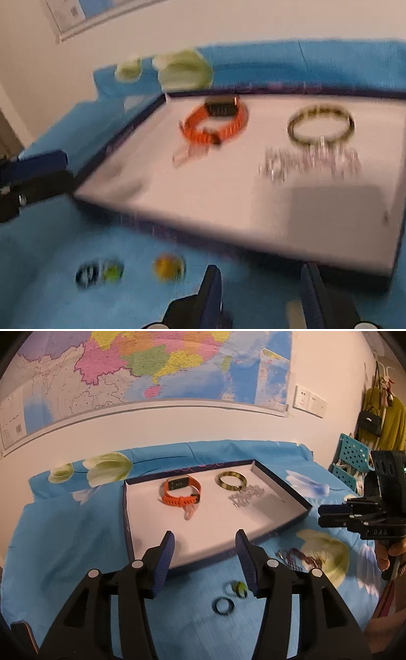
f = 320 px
the surface at x=269, y=57 distance to camera (centimetres):
38.3
farther of the surface at x=337, y=275 and the surface at x=386, y=95:
surface at x=386, y=95
which farther the surface at x=89, y=141 vs the surface at x=288, y=185:
surface at x=89, y=141
